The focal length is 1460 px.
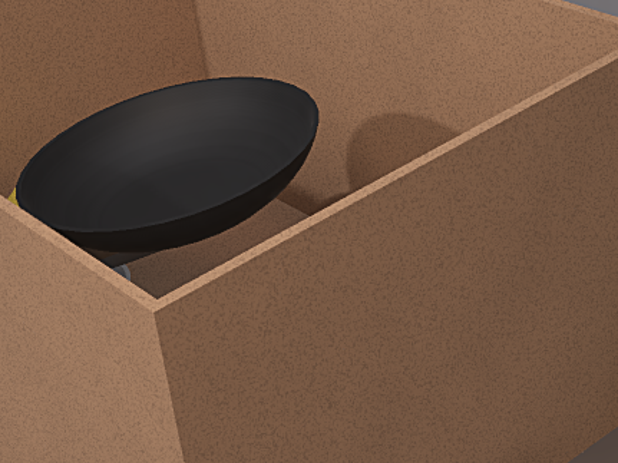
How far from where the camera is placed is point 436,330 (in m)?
0.668

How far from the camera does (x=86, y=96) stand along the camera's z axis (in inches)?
38.60

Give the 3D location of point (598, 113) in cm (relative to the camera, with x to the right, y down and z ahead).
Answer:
(13.5, -5.5, 69.0)

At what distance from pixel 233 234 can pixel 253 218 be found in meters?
0.023

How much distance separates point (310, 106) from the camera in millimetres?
766

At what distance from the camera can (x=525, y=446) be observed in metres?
0.749

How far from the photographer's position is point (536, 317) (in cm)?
71.6

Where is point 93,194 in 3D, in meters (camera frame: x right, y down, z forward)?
(-0.118, -0.021, 0.799)

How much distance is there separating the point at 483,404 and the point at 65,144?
27.4 centimetres

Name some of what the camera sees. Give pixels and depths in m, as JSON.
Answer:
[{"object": "bowl", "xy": [171, 164], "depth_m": 0.818}]

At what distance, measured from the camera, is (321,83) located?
0.932m

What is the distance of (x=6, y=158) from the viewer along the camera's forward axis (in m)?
0.955

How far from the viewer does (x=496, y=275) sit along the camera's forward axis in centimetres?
68.3
